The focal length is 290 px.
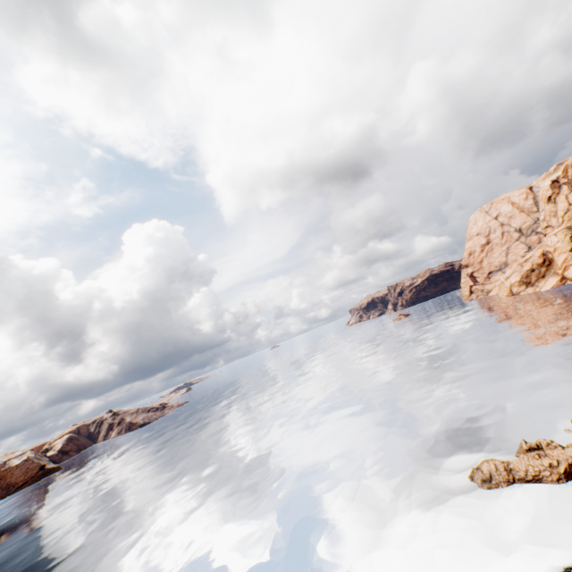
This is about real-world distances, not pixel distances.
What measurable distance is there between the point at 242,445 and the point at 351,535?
27.7 metres

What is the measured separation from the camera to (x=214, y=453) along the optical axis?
1695 inches

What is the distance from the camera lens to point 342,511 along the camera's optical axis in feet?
64.2

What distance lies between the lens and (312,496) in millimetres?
22641

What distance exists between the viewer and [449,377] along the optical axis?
3541 centimetres

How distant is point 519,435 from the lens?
19.9 m

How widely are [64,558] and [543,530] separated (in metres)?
41.6

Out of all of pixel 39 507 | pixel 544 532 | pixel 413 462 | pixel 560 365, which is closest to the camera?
pixel 544 532

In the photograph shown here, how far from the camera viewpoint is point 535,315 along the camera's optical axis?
46.2 meters

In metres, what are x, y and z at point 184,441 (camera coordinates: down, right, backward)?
(32.06, -20.97, -59.12)

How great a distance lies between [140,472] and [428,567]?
168 feet

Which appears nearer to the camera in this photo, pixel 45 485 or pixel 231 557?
pixel 231 557

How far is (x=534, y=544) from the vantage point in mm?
12562

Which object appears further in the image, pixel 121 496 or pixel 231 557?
pixel 121 496

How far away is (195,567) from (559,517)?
22.1 metres

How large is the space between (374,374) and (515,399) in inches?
1083

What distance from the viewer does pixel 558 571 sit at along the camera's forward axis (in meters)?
11.3

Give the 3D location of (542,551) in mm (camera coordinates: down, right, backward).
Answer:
(11309, 10891, -12164)

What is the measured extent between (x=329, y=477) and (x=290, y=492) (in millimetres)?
3528

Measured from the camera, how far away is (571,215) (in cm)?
5575

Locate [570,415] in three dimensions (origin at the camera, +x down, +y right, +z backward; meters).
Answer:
(8.97, 19.77, -19.86)

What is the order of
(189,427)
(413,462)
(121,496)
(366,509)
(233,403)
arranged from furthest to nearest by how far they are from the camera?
1. (233,403)
2. (189,427)
3. (121,496)
4. (413,462)
5. (366,509)

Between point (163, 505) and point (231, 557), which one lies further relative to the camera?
point (163, 505)
